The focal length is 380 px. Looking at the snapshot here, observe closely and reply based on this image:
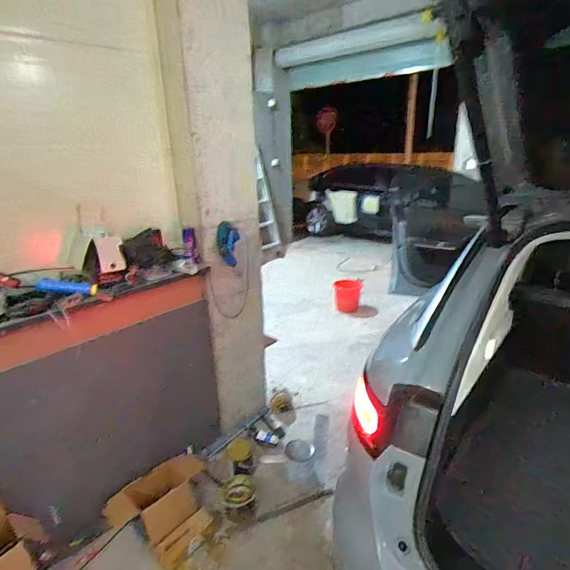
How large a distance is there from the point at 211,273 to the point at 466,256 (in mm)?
1343

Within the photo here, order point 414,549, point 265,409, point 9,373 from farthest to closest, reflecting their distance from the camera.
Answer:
point 265,409, point 9,373, point 414,549

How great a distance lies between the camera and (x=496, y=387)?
1.262m

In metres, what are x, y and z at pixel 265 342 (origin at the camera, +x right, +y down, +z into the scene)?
(-0.132, 0.386, 2.574)

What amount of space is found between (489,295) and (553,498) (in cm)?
58.8

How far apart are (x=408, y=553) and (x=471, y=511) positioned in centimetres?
32.5

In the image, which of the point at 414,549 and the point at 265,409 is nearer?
the point at 414,549

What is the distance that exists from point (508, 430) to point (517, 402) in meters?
0.093

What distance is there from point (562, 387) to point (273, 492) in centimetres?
145.5

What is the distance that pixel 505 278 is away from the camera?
1141mm

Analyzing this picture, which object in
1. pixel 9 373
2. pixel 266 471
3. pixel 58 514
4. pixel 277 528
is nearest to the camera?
pixel 9 373

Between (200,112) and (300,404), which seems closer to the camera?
(200,112)

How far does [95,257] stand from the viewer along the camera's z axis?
161.9 cm

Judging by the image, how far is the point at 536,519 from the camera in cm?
106.3

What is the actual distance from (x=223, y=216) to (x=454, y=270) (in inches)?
50.62

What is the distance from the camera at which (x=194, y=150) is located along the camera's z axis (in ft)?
6.251

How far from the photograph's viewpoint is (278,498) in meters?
1.990

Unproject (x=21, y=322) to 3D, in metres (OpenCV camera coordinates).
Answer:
(-1.007, 0.142, 1.456)

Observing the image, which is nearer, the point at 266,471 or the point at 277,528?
the point at 277,528

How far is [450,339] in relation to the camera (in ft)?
3.498

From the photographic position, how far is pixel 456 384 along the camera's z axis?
0.986 metres

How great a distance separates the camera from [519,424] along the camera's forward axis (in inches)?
46.92

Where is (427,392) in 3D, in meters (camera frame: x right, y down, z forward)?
(0.375, 0.282, 1.003)
